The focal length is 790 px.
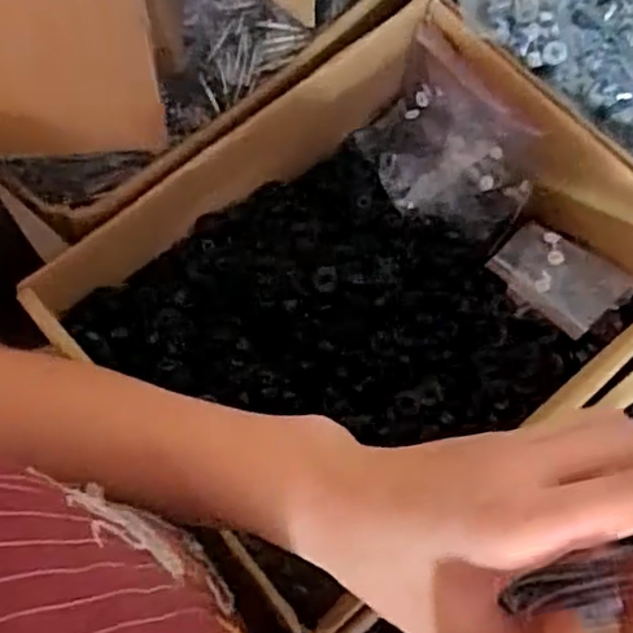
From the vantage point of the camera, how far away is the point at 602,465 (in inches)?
11.03

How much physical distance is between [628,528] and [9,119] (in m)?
0.357

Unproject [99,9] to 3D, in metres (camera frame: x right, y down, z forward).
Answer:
(-0.101, -0.144, 0.378)

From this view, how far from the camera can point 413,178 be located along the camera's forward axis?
540 mm

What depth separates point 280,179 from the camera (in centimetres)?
53.2

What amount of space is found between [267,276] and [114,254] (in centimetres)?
9.5

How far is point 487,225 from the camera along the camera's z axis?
1.746ft

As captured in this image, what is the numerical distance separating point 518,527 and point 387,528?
49 mm

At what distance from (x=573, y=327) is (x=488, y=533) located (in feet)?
0.830

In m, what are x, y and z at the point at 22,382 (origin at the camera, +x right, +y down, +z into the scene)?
(-0.138, 0.031, 0.379)

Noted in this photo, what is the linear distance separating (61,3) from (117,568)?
0.852ft

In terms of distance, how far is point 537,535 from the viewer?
0.272 metres

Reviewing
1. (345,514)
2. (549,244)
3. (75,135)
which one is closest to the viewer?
(345,514)

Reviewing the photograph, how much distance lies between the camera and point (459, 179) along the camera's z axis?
0.537 metres

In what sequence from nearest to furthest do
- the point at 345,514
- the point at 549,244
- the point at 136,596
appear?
1. the point at 136,596
2. the point at 345,514
3. the point at 549,244

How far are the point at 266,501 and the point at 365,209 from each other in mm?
268

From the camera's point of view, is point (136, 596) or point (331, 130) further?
point (331, 130)

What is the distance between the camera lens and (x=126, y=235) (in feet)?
1.538

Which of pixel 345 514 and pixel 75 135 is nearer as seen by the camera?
pixel 345 514

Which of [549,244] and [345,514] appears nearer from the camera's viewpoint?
[345,514]

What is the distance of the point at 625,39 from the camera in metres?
0.494

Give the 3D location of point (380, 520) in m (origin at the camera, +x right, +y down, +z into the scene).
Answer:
(0.025, 0.078, 0.296)

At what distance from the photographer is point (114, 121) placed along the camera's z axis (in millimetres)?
424
